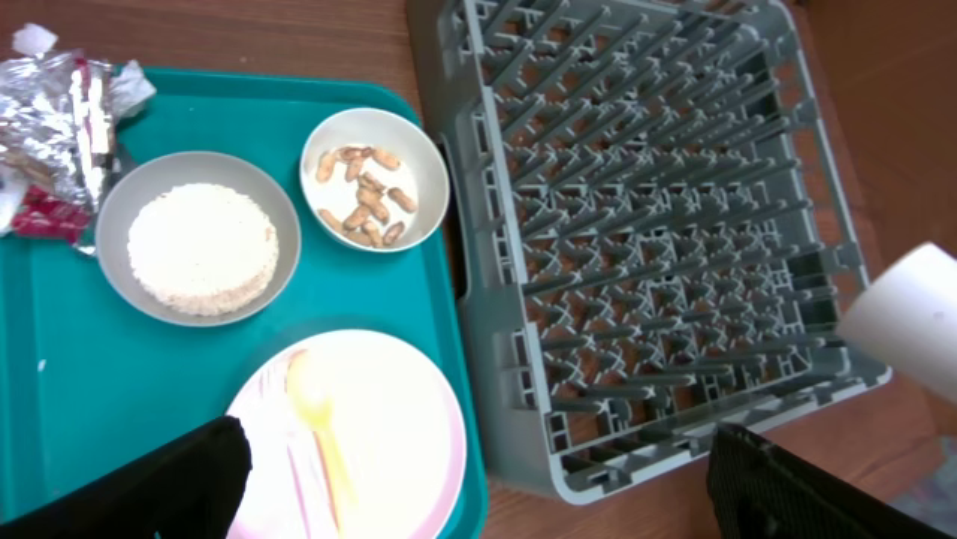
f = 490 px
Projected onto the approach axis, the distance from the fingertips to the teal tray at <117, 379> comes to 18.6cm.
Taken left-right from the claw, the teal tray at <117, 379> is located 24.3cm left.
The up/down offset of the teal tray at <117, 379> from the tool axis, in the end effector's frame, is 13.5cm down.
